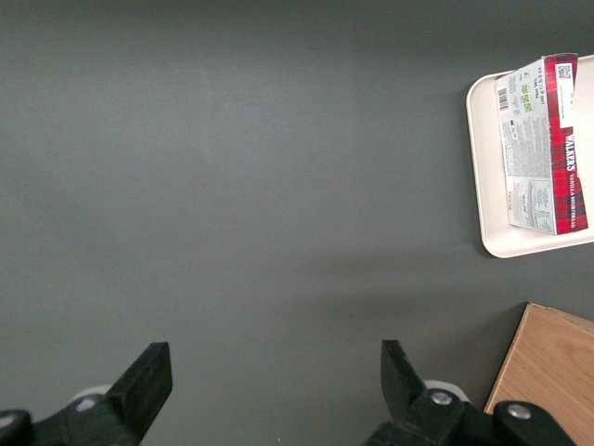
What depth would a depth sensor at the camera report for the spot at pixel 148,349, in cm?
That's 13.8 centimetres.

How far away does the spot at pixel 529,303 sit from the point where this was shot, in cm?
55.3 centimetres or so.

How far off is the spot at pixel 32,57 from whoever took this picture, in cm?
Approximately 50.3 centimetres.

distance camera the spot at pixel 443,177
I need it in cm.
Roughly 53.0 centimetres from the viewpoint.

For this image, determine the depth of the spot at pixel 32,178. I need it in cm.
Close to 52.5 centimetres.

